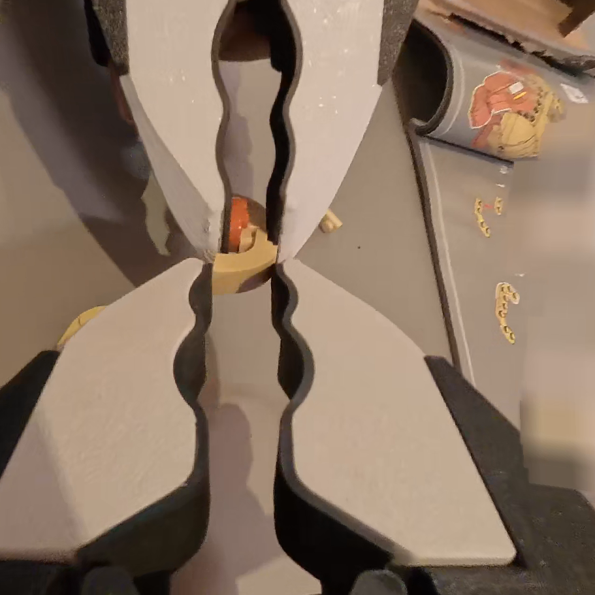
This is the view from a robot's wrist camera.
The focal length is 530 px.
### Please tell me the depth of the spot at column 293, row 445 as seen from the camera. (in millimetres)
77

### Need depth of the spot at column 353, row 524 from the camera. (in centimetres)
6.7

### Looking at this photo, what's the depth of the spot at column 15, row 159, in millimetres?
184

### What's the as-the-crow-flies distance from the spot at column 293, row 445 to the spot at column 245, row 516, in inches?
4.3

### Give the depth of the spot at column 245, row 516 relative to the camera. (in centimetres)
17.2

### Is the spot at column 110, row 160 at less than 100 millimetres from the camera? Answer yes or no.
No.

